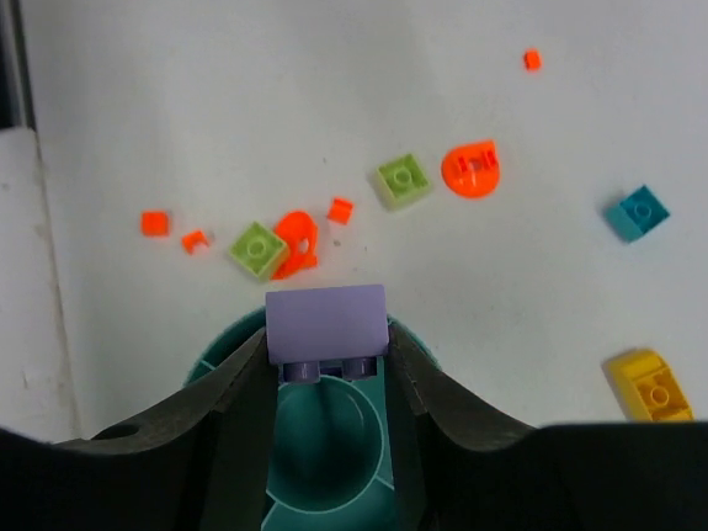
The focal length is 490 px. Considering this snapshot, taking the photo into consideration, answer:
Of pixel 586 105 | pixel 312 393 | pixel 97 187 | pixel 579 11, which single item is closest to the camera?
pixel 312 393

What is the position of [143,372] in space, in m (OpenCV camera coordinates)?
(-0.149, 0.076, 0.339)

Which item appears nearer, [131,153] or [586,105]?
[131,153]

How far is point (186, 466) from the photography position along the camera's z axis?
0.204 feet

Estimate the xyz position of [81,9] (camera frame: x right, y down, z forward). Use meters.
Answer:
(-0.234, -0.221, 0.417)

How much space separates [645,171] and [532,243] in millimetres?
123

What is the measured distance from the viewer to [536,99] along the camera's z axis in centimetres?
42.0

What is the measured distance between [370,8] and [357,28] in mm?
26

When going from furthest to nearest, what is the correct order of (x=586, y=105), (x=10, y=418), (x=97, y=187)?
1. (x=586, y=105)
2. (x=97, y=187)
3. (x=10, y=418)

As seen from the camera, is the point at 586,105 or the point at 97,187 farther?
the point at 586,105

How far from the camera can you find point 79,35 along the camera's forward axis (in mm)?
410

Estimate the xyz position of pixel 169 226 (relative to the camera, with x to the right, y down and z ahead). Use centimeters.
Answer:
(-14.1, -3.0, 36.9)

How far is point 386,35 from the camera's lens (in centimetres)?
42.8

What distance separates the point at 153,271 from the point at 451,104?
276 mm

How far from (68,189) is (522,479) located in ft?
1.360

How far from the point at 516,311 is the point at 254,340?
0.281 m

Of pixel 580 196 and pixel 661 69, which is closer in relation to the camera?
pixel 580 196

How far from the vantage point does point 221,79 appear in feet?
1.332

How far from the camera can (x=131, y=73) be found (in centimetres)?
40.3

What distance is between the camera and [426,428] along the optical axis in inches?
2.91

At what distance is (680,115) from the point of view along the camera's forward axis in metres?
0.424

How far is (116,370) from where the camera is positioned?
1.110 feet

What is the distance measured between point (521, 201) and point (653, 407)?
0.177 metres
